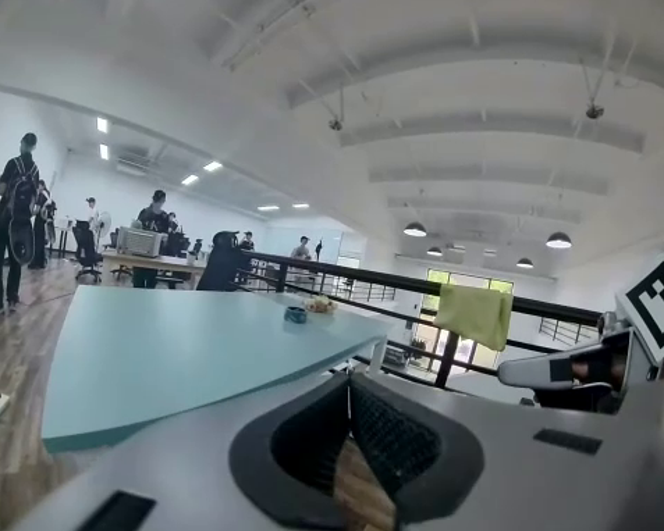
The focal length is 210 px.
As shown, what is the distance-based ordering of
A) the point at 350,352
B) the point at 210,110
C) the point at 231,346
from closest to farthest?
the point at 231,346, the point at 350,352, the point at 210,110

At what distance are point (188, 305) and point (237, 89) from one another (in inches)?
126.36

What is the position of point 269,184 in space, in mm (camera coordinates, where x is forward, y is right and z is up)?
(3189, -997, 1294)

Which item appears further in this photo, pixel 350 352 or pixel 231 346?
pixel 350 352

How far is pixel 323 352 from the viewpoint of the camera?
0.558 meters

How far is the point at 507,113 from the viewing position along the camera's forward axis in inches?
87.13

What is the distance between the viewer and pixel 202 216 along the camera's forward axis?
6.024 metres

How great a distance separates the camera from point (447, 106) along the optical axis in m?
2.567

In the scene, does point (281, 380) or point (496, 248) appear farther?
point (496, 248)

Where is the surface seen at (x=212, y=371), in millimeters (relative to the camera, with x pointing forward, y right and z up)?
(347, -231, -200)

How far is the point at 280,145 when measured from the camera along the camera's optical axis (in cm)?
314.6

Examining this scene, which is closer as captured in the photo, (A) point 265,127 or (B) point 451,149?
(A) point 265,127

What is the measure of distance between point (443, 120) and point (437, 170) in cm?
150.8

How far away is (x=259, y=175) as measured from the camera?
2.978 m

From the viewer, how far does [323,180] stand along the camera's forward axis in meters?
4.052

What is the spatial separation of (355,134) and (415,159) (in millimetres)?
1427

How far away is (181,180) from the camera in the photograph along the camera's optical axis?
5254 mm

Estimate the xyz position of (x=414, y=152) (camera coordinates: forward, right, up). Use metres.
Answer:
(3.944, 1.688, 2.400)

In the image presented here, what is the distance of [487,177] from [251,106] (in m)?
4.614

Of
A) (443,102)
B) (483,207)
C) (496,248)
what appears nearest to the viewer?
(443,102)

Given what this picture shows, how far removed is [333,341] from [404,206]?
18.609ft

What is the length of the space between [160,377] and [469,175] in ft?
17.443

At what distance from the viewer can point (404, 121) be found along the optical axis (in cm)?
320.3
